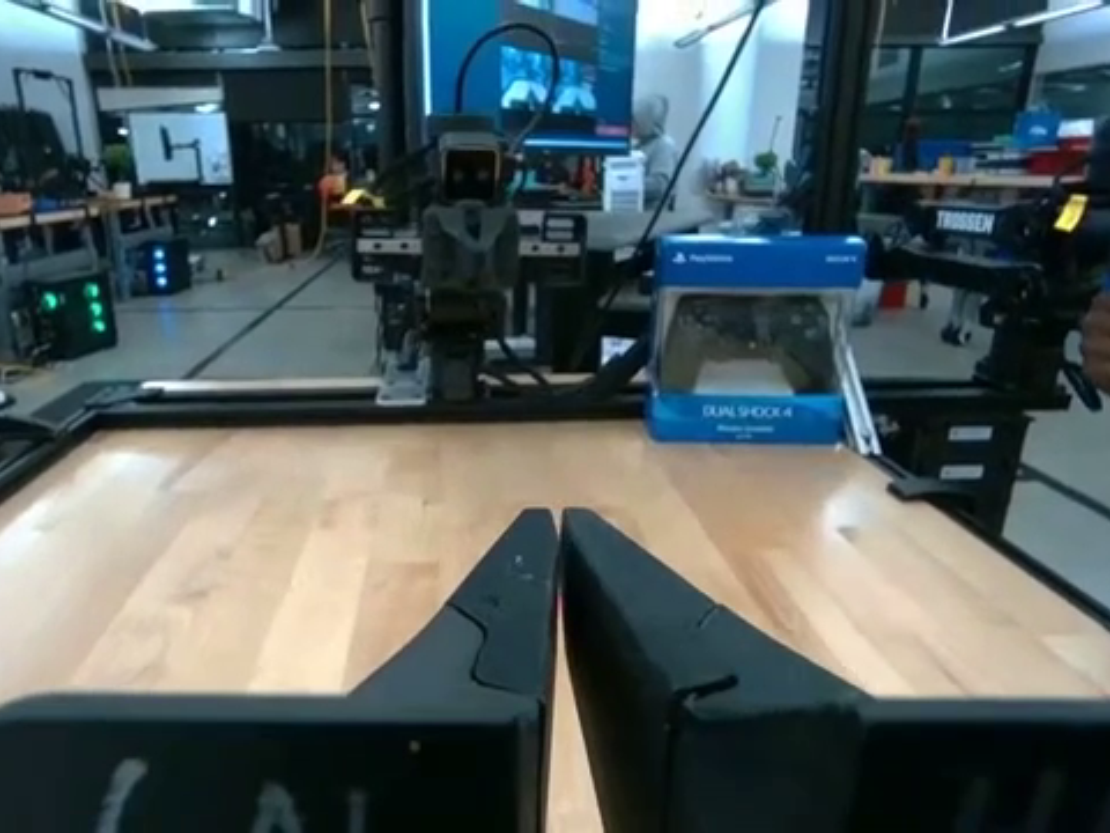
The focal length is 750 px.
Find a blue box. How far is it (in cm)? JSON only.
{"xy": [750, 311], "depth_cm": 66.9}
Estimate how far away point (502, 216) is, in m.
0.555
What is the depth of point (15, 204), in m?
4.424
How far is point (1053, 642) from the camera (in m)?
0.401
